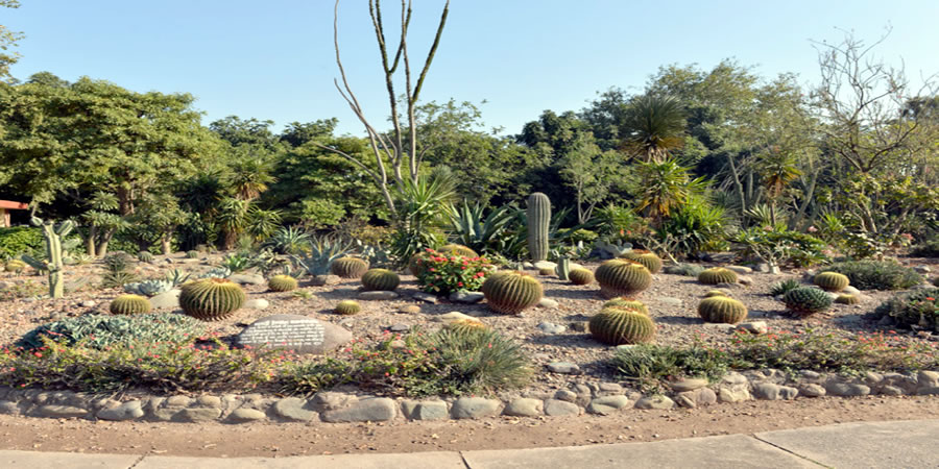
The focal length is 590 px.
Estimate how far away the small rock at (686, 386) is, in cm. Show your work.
Opposite edges: (668, 386), (708, 382)
Actual span ≈ 36.1 cm
Span in pixels = sqrt((708 - 668)^2 + (386 - 382)^2) = 40 px
Depth = focal length * actual span / span in pixels = 590 * 36.1 / 40 = 532.5 cm
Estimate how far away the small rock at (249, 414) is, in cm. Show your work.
Opposite edges: (228, 416), (266, 416)
Actual span ≈ 30.4 cm
Span in pixels = 266 - 228 = 38 px
Depth = focal length * actual span / span in pixels = 590 * 30.4 / 38 = 472.0 cm
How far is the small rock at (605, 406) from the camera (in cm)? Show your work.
Opposite edges: (586, 408), (630, 401)
Actual span ≈ 37.6 cm
Span in pixels = sqrt((630 - 586)^2 + (408 - 401)^2) = 45 px
Depth = focal length * actual span / span in pixels = 590 * 37.6 / 45 = 493.0 cm
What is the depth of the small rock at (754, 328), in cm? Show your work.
Opposite edges: (736, 327), (768, 327)
Actual span ≈ 37.9 cm
Span in pixels = 768 - 736 = 32 px
Depth = focal length * actual span / span in pixels = 590 * 37.9 / 32 = 698.8 cm
